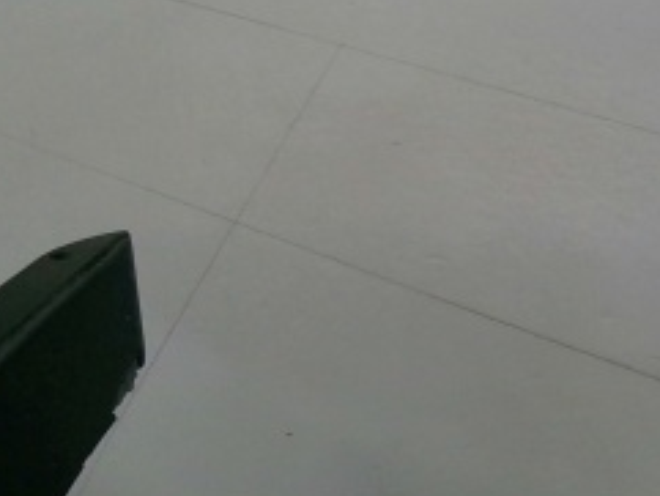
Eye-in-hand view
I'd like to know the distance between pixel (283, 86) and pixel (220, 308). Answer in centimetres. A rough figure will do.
10 cm
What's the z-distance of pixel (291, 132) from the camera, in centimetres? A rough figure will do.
23 cm
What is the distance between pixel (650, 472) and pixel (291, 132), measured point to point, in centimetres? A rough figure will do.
17 cm
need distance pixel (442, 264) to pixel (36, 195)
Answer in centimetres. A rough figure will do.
16 cm
